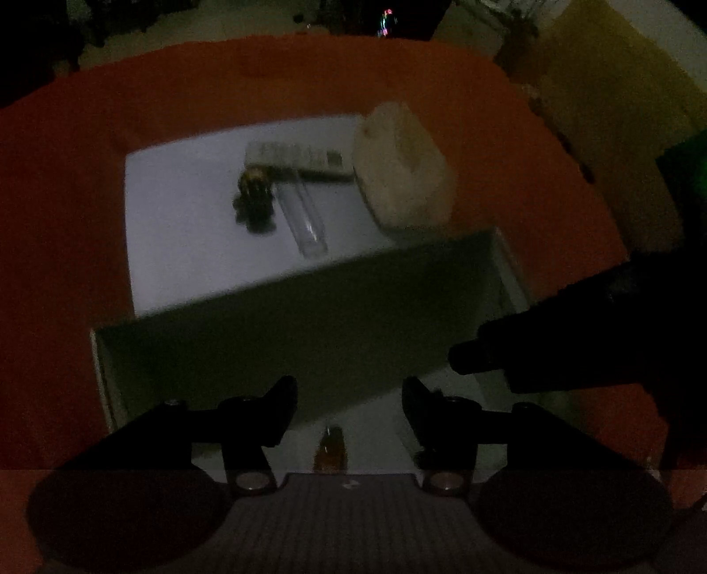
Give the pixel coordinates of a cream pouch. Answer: (x=402, y=172)
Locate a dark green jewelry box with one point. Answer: I can't see the dark green jewelry box here.
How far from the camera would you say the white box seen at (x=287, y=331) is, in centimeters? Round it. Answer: The white box seen at (x=287, y=331) sits about 33 centimetres away.
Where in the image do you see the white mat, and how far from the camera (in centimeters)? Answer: (x=177, y=230), 31 centimetres
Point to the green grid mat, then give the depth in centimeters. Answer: I can't tell, because I don't see any green grid mat.
